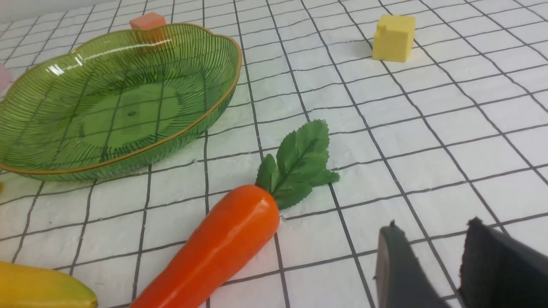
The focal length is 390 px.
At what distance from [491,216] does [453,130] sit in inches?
3.44

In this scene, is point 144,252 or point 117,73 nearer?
point 144,252

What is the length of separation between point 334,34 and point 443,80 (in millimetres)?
152

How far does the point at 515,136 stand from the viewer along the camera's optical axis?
0.977 feet

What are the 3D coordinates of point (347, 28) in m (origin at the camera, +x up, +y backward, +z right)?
(0.160, -0.468, 0.079)

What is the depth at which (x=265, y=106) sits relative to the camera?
0.375 meters

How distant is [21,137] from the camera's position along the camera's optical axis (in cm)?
36.8

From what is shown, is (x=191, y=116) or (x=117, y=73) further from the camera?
(x=117, y=73)

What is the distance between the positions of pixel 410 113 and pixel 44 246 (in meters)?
0.307

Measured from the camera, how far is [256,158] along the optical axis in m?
0.323

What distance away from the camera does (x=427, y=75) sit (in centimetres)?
37.3

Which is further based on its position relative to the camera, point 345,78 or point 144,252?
point 345,78

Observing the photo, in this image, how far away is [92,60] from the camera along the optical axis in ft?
1.455

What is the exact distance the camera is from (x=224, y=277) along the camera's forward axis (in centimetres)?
23.5

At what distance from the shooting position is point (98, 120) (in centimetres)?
39.9

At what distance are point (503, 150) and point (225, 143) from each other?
0.221 m

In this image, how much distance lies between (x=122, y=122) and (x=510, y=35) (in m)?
0.406

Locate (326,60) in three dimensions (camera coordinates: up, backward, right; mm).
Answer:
(109, -421, 48)

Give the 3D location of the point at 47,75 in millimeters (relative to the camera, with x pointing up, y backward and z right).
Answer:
(91, -416, -250)

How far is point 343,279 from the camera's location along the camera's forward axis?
9.21 inches

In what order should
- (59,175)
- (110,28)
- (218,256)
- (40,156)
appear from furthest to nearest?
(110,28), (40,156), (59,175), (218,256)

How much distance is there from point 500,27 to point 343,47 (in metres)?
0.166

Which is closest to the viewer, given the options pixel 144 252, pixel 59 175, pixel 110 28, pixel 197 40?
pixel 144 252
